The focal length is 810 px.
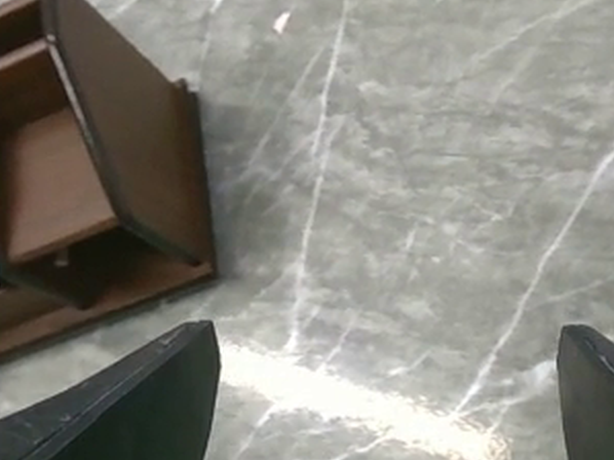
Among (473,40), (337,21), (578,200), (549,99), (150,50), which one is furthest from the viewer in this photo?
(150,50)

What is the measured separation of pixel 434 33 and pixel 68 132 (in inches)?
8.74

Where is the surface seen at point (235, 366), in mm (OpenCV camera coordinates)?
(-40, 78, 468)

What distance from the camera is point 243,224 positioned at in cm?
50.3

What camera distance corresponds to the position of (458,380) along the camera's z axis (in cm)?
41.2

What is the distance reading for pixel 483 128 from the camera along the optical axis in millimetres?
460

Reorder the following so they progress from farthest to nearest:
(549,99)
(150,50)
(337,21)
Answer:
(150,50), (337,21), (549,99)

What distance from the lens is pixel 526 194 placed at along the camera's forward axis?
0.434 meters

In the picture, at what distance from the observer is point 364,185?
0.478 m

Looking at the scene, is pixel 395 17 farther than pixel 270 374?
Yes

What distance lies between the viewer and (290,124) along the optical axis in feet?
1.693

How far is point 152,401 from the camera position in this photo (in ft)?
0.386

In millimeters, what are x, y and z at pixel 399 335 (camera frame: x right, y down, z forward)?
(50, 57, 435)

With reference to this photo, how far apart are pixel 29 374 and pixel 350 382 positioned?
21.4cm

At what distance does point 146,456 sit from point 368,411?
0.323 m

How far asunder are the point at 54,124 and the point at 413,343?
0.234 meters

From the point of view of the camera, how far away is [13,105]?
0.466 meters

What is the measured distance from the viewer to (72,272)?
49.2 centimetres

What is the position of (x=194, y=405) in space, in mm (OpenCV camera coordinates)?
(-18, 29, 138)

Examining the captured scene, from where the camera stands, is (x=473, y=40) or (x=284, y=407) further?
(x=473, y=40)

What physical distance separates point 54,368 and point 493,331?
274 mm

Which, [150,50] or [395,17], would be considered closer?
[395,17]

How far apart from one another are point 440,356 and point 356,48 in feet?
0.688
